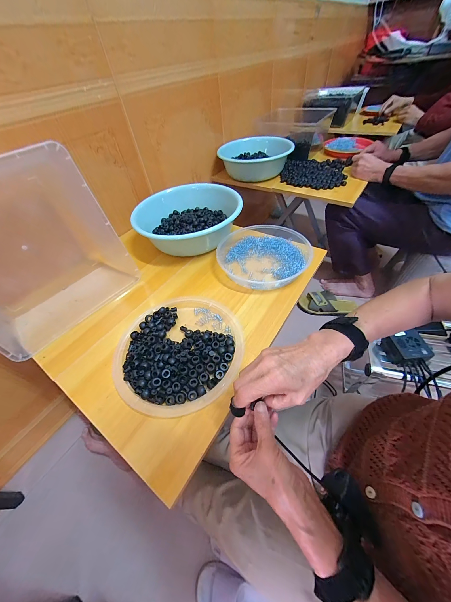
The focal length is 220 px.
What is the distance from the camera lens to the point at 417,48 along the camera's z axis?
133.9cm

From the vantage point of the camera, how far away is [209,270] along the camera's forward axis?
561 millimetres

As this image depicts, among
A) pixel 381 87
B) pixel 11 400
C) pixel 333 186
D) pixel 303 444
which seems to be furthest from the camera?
pixel 381 87

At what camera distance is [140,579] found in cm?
57.8

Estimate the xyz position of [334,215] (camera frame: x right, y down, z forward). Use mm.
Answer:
(436, -341, 879)

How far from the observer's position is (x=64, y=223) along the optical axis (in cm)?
54.4

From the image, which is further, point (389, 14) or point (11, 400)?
point (389, 14)

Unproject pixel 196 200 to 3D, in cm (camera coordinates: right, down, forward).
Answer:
(-9.3, -32.7, 71.0)

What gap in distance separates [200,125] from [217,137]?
10.3 centimetres

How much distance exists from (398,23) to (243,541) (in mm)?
2732

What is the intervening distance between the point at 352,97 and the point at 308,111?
0.52 m

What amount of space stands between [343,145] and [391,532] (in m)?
1.25

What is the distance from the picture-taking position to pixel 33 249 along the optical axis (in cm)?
52.2

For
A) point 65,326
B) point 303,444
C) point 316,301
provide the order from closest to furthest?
1. point 303,444
2. point 65,326
3. point 316,301

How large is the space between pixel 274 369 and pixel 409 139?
5.791ft

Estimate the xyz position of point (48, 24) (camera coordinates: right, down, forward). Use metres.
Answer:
(-0.346, -0.540, 0.429)

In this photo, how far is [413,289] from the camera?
0.31 m

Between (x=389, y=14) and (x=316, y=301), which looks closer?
(x=316, y=301)

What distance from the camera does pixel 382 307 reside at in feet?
0.99

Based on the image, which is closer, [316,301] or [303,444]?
[303,444]

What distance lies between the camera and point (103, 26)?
483 mm

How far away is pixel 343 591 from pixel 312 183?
95.1 cm

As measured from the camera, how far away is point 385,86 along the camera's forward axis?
1.38 metres
